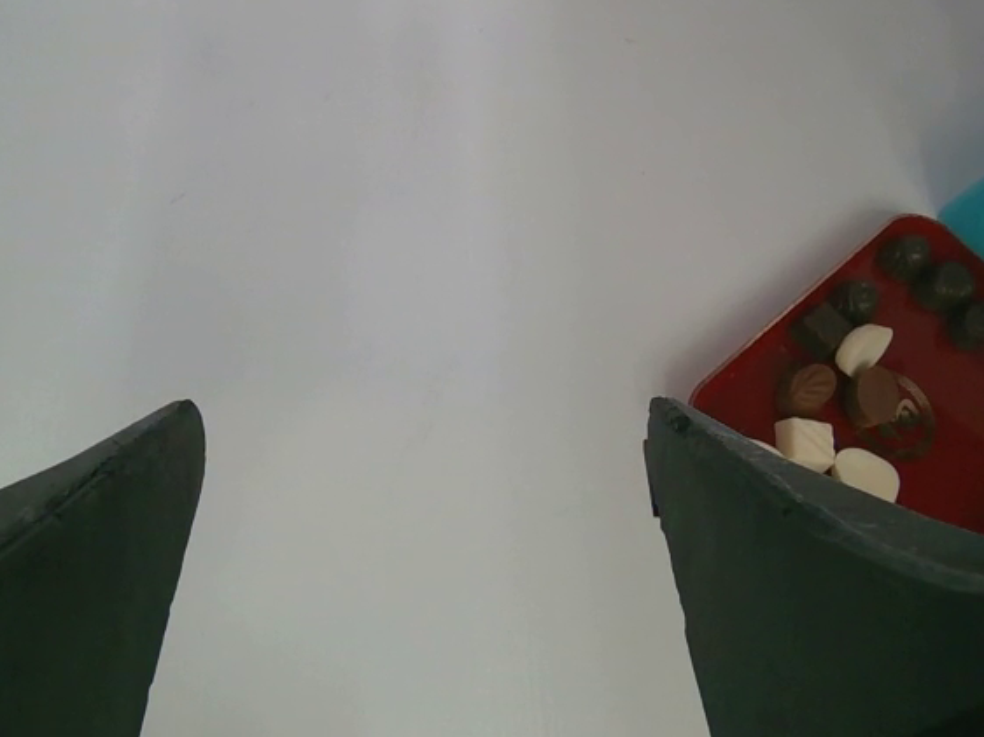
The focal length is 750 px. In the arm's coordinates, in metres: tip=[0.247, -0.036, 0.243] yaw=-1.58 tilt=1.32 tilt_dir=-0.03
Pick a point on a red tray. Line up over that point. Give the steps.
Red tray: at (981, 487)
Going straight down, the gripper lands at: (373, 570)
Offset right in the picture ≈ 0.338 m
Offset up in the picture ≈ 0.047 m
Picture right, in the arm's axes = (cos(yaw), sin(yaw)) = (cos(-1.58), sin(-1.58)) = (-0.009, -1.000)
Picture up, in the arm's axes = (-sin(yaw), cos(yaw)) = (1.000, -0.009)
Move = offset right × picture right + offset up × picture up = 0.338 × (-0.009, -1.000) + 0.047 × (1.000, -0.009) = (0.044, -0.338) m
Target = tip + move = (0.247, -0.036) + (0.044, -0.338) = (0.291, -0.374) m
Distance to move = √(0.044² + (-0.338)²) = 0.341 m
Lined up before moving (within 0.02 m)? 0.341 ≥ 0.02, so no
